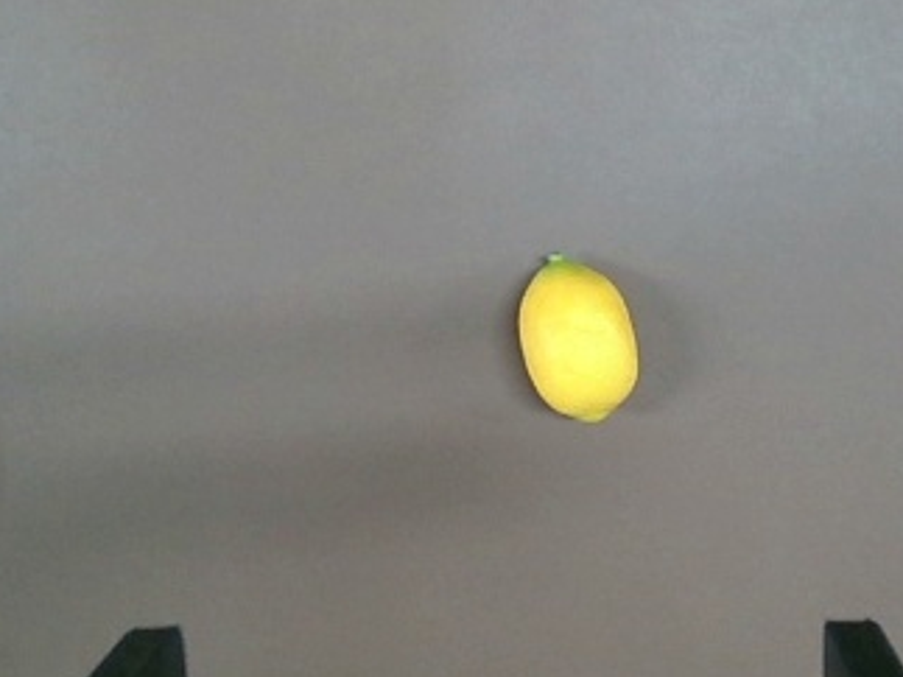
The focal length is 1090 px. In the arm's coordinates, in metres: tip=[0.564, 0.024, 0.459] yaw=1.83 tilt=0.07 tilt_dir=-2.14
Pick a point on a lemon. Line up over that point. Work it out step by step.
Lemon: at (577, 331)
Where the gripper would land: (588, 307)
Gap right in the picture ≈ -0.005 m
Gap up in the picture ≈ -0.012 m
Picture right, in the arm's axes = (cos(yaw), sin(yaw)) = (cos(1.83), sin(1.83)) = (-0.256, 0.967)
Picture up, in the arm's axes = (-sin(yaw), cos(yaw)) = (-0.967, -0.256)
Move = gap right · picture right + gap up · picture up = -0.005 · (-0.256, 0.967) + (-0.012) · (-0.967, -0.256) = (0.013, -0.002) m
Goal = tip + move = (0.564, 0.024) + (0.013, -0.002) = (0.577, 0.022) m
Distance to move = √(0.013² + (-0.002)²) = 0.013 m
Lined up before moving (within 0.02 m)? 0.013 < 0.02, so yes
